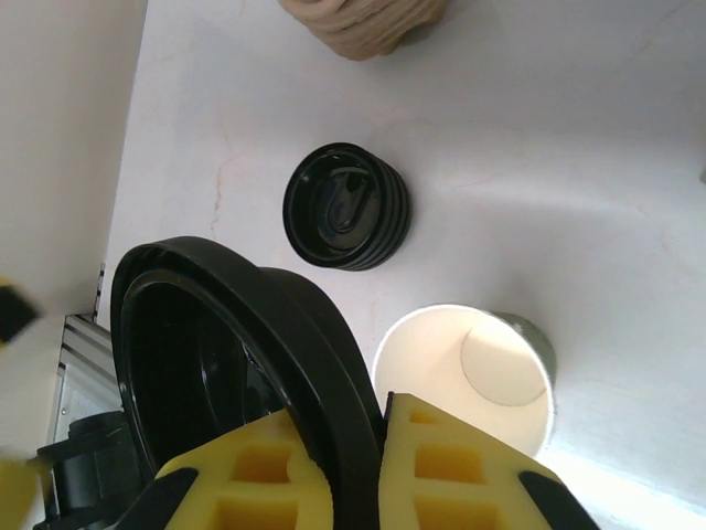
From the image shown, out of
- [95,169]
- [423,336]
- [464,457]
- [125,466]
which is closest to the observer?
[464,457]

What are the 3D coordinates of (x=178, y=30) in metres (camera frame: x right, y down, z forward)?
(-0.203, -0.276, 0.506)

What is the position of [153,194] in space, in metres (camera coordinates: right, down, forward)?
(-0.238, -0.085, 0.521)

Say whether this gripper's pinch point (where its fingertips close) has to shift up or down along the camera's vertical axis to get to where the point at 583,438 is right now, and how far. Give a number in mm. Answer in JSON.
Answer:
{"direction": "down", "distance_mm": 75}

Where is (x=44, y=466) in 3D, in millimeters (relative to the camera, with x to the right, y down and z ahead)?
(-233, 153, 327)

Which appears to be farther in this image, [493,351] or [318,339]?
[493,351]

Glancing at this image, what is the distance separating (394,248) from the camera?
324 millimetres

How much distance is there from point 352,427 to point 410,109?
0.313 meters

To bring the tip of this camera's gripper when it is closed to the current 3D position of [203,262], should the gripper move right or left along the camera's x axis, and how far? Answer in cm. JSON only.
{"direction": "left", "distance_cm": 2.7}

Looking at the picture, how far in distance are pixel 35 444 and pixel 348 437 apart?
2.523 ft

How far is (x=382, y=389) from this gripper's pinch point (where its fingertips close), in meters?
0.138

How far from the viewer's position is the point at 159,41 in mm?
526

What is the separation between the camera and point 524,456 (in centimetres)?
6.8

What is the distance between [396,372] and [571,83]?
8.52 inches

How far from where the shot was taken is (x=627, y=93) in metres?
0.262

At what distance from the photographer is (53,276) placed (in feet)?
1.967

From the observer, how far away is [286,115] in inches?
16.13

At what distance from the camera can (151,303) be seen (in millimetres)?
110

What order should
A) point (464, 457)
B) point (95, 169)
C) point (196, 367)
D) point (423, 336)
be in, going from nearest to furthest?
1. point (464, 457)
2. point (196, 367)
3. point (423, 336)
4. point (95, 169)

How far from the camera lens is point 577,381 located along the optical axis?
0.272m

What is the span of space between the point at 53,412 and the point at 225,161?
48.0 cm

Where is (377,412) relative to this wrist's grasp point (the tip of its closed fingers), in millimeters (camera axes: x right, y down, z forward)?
(4, -6, -13)

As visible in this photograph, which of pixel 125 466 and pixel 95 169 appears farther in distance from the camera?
pixel 95 169

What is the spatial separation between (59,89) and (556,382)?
656 millimetres

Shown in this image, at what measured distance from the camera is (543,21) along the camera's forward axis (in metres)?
0.289

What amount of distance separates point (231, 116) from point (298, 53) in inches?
3.89
